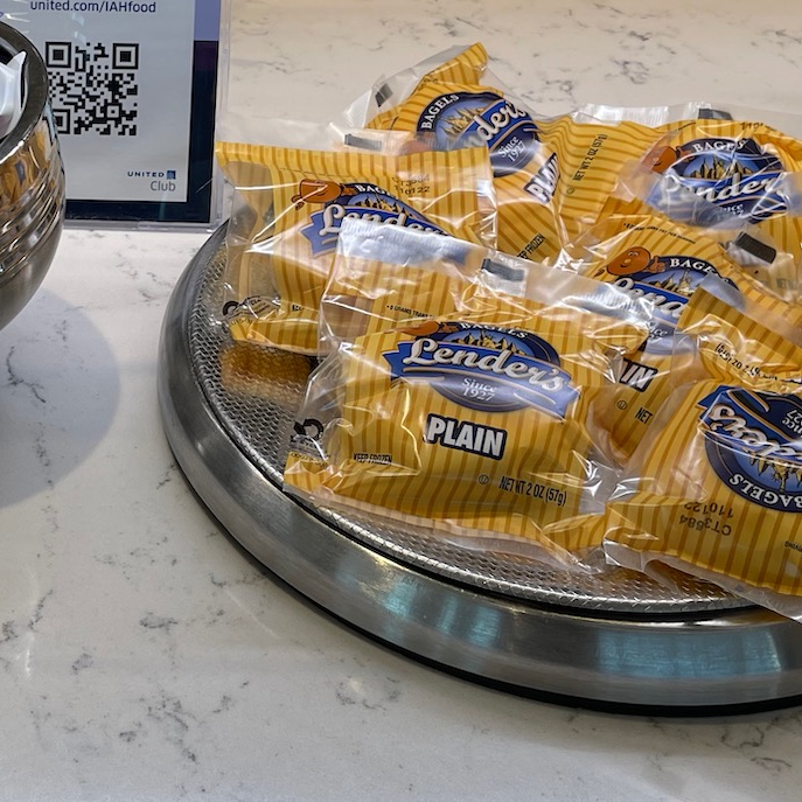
Operator: is the bagel package at (462, 392) thinner than 5.7 cm across
(yes/no)
Robot: no
